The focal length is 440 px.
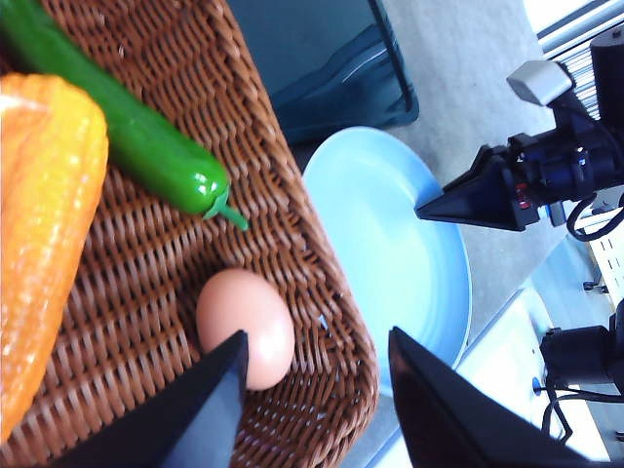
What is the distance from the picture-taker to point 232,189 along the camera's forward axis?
237mm

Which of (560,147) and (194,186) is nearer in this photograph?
(194,186)

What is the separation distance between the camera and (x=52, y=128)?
6.28 inches

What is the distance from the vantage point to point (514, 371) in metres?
0.45

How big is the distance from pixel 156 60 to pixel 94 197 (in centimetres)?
10.0

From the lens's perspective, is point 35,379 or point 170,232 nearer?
point 35,379

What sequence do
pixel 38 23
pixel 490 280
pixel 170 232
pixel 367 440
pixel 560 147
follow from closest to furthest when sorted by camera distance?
pixel 38 23 < pixel 170 232 < pixel 367 440 < pixel 560 147 < pixel 490 280

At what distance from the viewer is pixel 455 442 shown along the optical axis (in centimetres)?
7.8

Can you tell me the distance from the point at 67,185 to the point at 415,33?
45.3cm

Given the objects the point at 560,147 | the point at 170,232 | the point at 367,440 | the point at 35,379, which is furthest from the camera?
the point at 560,147

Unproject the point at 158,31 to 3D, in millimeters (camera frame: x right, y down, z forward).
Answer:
(-87, -106, 234)

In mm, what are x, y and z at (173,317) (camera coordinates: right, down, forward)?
(-76, 42, 222)

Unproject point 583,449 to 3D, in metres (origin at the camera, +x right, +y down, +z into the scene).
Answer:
(0.300, 0.251, 0.513)

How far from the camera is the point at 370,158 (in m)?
0.38

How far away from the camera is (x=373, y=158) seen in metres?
0.38

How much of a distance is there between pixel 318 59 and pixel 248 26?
69mm

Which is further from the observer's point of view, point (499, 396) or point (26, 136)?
point (499, 396)

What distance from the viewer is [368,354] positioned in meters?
0.23

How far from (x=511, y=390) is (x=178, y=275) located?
0.36m

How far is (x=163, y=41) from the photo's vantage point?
0.23 metres

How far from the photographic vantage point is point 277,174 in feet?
0.75

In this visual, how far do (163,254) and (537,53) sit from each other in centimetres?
85.7

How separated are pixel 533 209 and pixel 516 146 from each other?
52 millimetres
